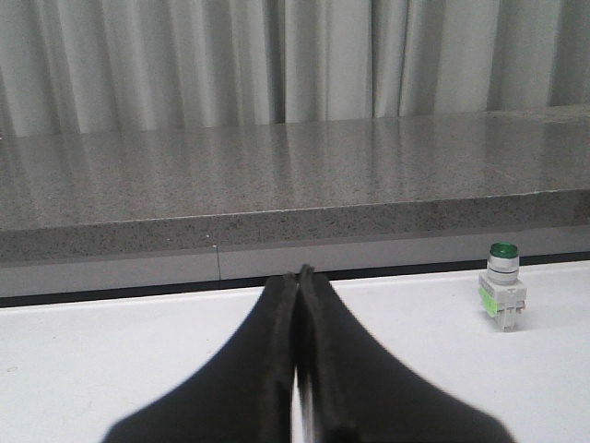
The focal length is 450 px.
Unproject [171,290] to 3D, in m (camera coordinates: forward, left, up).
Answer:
(0.552, 0.152, -0.109)

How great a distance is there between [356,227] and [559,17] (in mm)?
905

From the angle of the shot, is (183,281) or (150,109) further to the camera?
(150,109)

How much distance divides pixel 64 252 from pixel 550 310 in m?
0.525

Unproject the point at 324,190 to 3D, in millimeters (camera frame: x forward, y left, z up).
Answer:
(574, -36, 13)

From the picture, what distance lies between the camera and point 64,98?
1083mm

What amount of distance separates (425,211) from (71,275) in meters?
0.418

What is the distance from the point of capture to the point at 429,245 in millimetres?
541

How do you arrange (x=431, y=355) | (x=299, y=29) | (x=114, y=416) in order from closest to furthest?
(x=114, y=416)
(x=431, y=355)
(x=299, y=29)

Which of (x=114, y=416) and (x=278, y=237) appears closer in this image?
(x=114, y=416)

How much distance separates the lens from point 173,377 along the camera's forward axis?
1.331ft

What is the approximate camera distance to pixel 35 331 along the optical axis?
0.486 m

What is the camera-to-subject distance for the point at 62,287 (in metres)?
0.537

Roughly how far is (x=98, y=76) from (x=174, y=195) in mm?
623

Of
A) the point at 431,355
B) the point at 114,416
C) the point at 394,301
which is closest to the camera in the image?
the point at 114,416

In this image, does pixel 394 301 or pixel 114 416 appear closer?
pixel 114 416

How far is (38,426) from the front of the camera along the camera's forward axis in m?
0.360

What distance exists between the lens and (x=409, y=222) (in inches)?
20.68

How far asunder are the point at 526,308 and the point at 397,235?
0.151 m

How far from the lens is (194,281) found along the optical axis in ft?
1.817

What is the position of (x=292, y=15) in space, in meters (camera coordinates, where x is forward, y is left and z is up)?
(1.019, 0.007, 0.416)

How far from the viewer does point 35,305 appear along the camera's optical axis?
53.6 cm

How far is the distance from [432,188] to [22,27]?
0.978 meters
